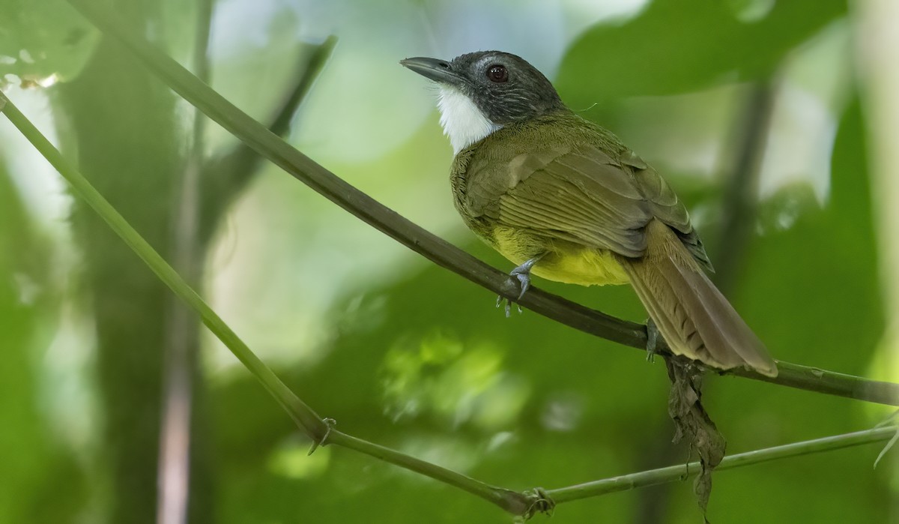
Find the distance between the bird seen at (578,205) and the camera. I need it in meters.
Around 0.446 m.

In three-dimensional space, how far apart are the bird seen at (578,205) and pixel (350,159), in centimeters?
I get 14.1 cm.

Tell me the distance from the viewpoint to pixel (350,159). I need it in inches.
Roughly 21.7 in.

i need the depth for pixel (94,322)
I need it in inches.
About 20.1 in.

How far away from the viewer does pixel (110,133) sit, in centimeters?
49.1 cm.

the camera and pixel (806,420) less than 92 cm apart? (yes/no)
yes

